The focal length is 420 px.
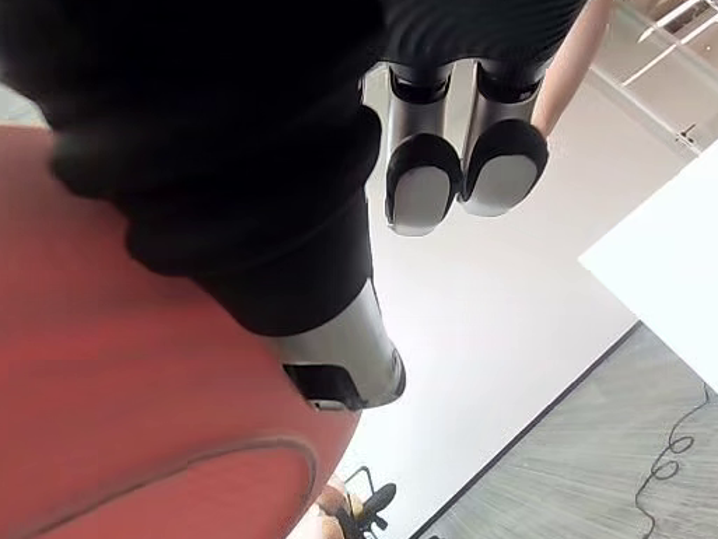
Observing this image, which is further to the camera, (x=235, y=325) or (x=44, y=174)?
(x=235, y=325)

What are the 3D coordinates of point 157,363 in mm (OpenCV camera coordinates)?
(-37, 17, 77)

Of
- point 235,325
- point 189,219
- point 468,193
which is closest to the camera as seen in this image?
point 189,219

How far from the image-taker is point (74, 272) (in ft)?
0.212

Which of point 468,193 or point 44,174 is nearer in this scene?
point 44,174

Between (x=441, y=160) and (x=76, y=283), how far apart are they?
0.098 meters

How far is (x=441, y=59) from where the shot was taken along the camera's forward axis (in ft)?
0.299

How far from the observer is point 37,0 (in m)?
0.041

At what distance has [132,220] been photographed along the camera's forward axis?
0.060 m

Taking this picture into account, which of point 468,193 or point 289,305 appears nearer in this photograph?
point 289,305

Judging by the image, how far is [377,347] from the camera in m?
0.095

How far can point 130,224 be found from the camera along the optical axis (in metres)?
0.060

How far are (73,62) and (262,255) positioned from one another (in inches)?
1.22

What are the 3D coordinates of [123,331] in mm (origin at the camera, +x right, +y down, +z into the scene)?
(-40, 10, 71)

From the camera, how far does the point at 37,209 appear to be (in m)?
0.060

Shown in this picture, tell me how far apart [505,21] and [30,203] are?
0.086 m

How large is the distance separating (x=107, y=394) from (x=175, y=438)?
0.019 meters

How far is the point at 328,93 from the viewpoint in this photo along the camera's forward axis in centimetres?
5.2

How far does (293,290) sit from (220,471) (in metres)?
0.056

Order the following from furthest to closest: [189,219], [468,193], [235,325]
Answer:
[468,193], [235,325], [189,219]

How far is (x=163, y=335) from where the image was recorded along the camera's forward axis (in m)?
0.075

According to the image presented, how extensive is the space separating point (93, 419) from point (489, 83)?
12.6 cm

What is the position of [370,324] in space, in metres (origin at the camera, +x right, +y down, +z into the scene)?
(0.002, 0.011, 0.089)
